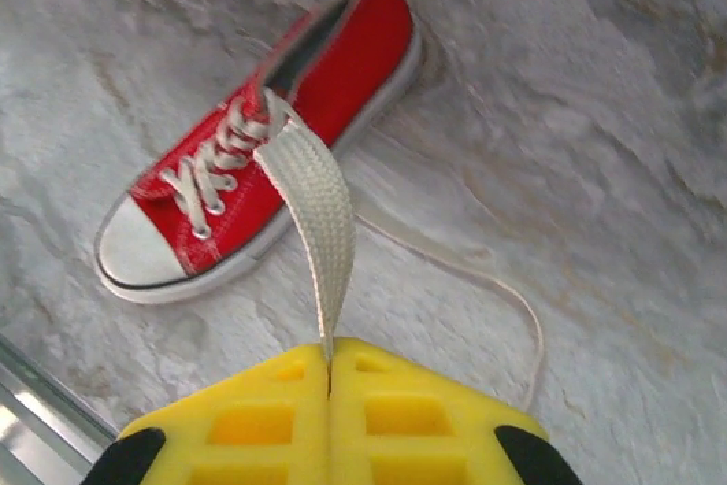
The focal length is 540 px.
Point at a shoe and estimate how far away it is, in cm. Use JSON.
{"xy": [197, 221], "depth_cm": 31.2}
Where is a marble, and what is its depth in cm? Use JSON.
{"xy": [574, 134], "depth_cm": 29.7}
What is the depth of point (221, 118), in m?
0.32
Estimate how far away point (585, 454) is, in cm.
25.5
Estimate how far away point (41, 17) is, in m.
0.46
